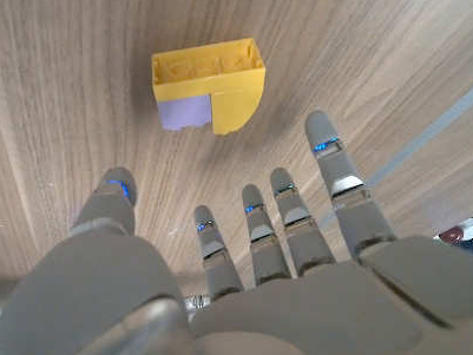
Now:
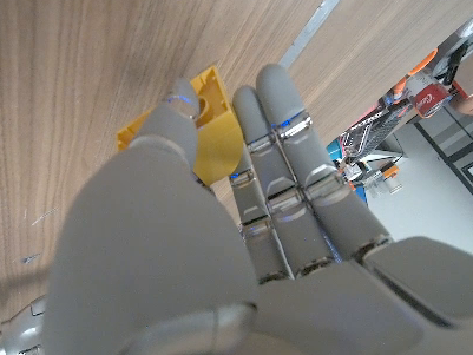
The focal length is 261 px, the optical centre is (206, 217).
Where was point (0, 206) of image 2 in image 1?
[151, 214]
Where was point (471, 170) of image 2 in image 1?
out of view
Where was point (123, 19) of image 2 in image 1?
[309, 46]
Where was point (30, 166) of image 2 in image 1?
[184, 182]
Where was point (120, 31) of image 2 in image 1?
[303, 58]
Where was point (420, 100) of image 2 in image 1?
out of view
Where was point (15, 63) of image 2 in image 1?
hidden
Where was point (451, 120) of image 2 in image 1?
out of view
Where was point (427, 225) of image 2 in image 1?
out of view
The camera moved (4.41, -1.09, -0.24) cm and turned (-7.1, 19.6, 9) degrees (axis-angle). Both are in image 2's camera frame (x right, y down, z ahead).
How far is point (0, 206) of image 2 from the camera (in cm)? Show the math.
In image 1: (151, 214)
Lens distortion: small
Corrected for the turn = (151, 214) rotated by (7.1, -19.6, -9) degrees = (43, 196)
Shift in x = 43 - 0 = 43 px
Pixels from centre = 43 - 206 = -163 px
Depth = (focal length · move right - pixels from centre · move ahead) / shift = (261 · 4.41 - (-163) · (-0.24)) / 43 = (1151.01 - 39.12) / 43 = 1111.89 / 43 = 25.9 cm
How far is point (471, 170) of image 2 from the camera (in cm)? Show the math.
In image 1: out of view, so can't triangulate
Estimated depth ≈ 143.5 cm
